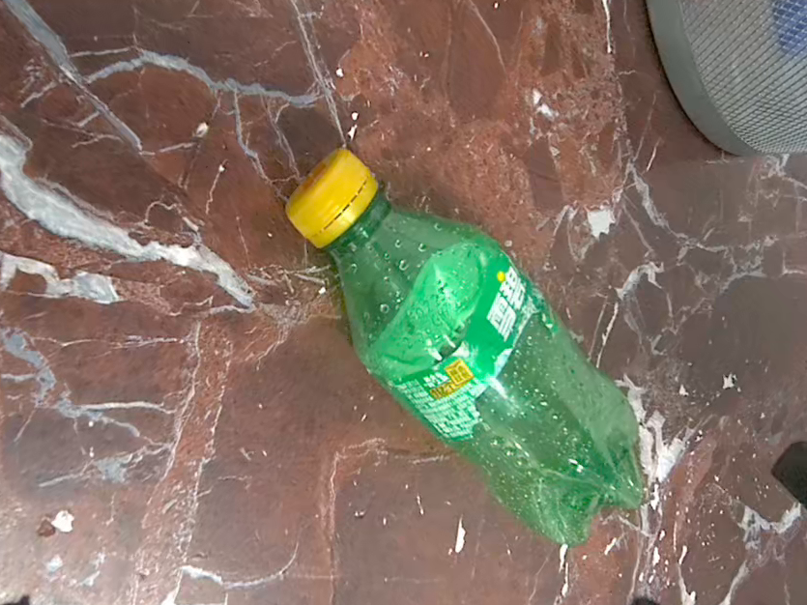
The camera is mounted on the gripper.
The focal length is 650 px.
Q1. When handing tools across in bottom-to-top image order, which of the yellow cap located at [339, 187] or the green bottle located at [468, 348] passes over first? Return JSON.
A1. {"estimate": "the green bottle"}

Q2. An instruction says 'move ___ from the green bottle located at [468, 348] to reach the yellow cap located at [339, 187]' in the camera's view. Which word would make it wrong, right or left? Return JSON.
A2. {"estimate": "right"}

